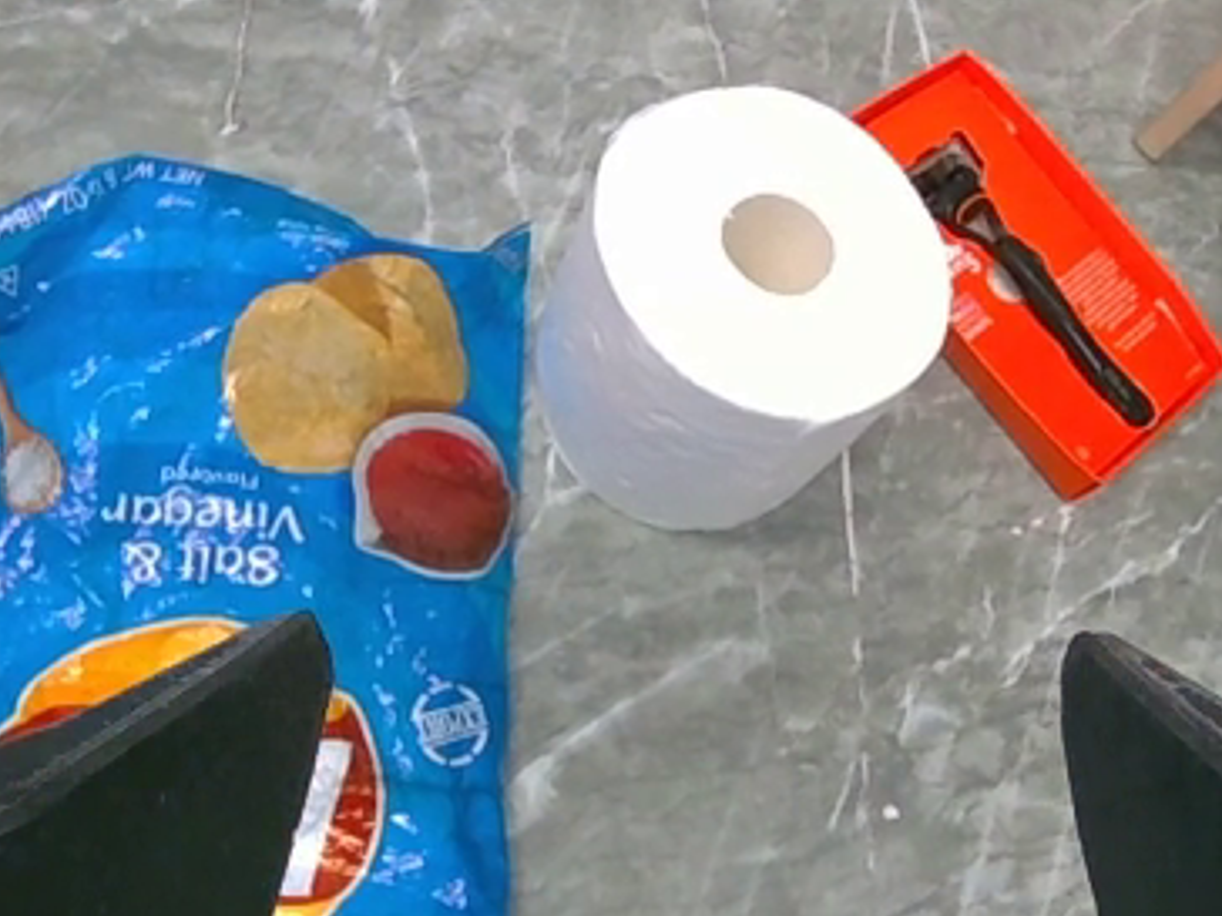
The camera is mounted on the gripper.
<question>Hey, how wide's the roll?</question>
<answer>Roughly 14.2 cm.</answer>
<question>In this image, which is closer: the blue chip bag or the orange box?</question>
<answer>The blue chip bag.</answer>
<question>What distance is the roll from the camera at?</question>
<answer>Roughly 37.4 cm.</answer>
